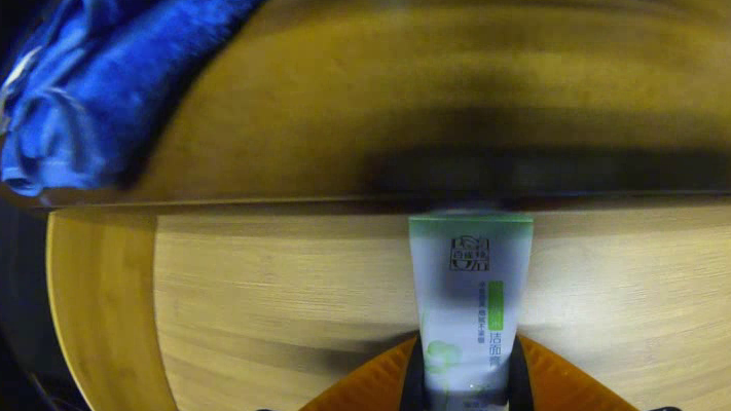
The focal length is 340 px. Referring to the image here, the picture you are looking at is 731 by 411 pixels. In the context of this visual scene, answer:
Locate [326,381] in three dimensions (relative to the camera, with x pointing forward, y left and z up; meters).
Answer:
(0.156, 0.028, -0.104)

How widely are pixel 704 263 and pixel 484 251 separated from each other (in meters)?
0.127

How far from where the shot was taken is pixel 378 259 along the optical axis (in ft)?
0.475

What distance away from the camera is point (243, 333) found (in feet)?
0.571

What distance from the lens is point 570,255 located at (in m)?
0.126

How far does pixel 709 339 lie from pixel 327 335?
0.684 feet

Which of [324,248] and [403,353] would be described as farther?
[324,248]

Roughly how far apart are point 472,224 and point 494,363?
61mm

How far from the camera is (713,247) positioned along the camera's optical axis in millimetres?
98

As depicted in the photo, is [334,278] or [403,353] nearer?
[403,353]

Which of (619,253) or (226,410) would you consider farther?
(226,410)

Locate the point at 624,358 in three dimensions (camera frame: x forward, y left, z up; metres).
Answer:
(0.113, -0.121, -0.090)

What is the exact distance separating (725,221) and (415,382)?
17.4 centimetres

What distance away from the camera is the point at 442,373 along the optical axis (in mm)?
110

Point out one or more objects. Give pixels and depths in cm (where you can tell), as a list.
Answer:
- countertop (524,97)
- open drawer (268,310): 16.6 cm
- blue towel (144,43)
- white tube (468,332): 10.6 cm

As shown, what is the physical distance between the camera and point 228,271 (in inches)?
6.88

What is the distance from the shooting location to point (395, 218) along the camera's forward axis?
141mm

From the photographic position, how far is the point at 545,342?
0.128 metres
